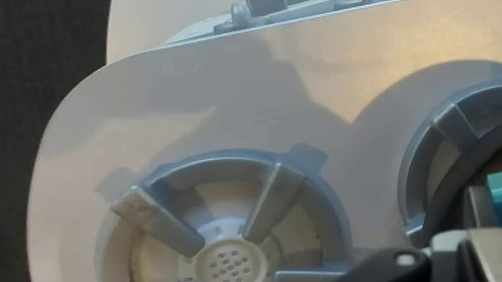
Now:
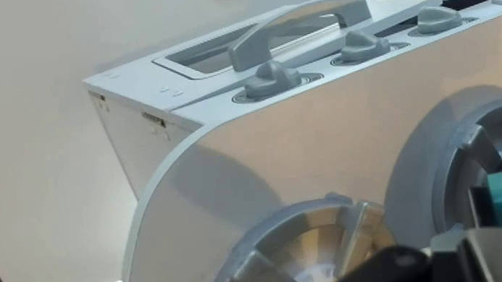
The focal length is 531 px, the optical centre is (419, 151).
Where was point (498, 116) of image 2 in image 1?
[496, 97]
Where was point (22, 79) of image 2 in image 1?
[159, 18]
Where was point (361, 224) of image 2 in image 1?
[272, 184]
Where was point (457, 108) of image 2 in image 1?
[445, 81]
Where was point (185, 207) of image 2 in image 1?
[88, 131]
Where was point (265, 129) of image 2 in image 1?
[183, 66]
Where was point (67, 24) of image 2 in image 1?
out of view
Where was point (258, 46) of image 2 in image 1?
out of view
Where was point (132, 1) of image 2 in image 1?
out of view
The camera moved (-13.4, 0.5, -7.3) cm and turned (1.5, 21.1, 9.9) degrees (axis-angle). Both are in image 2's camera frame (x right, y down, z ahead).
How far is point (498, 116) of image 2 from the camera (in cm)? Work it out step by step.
In image 1: (496, 97)
Lens distortion: small
With the camera's turn undone = (496, 97) rotated by (-1.5, -21.1, -9.9) degrees = (289, 115)
Shift in x = 289 − 498 = -209 px
Pixels from centre = 289 − 419 = -130 px
Depth = (focal length × move right − pixels from centre × move ahead) ÷ shift = (531 × (-13.4) − (-130) × (-7.3)) ÷ (-209) = (-7115.4 − 949) ÷ (-209) = -8064.4 ÷ (-209) = 38.6 cm
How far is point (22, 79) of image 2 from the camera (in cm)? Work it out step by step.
In image 1: (159, 18)
Lens distortion: small
With the camera's turn undone = (159, 18) rotated by (-1.5, -21.1, -9.9) degrees = (-178, 74)
Shift in x = -178 − 22 = -200 px
Pixels from centre = -178 − 419 = -597 px
Depth = (focal length × move right − pixels from centre × move ahead) ÷ shift = (531 × (-13.4) − (-597) × (-7.3)) ÷ (-200) = (-7115.4 − 4358.1) ÷ (-200) = -11473.5 ÷ (-200) = 57.4 cm
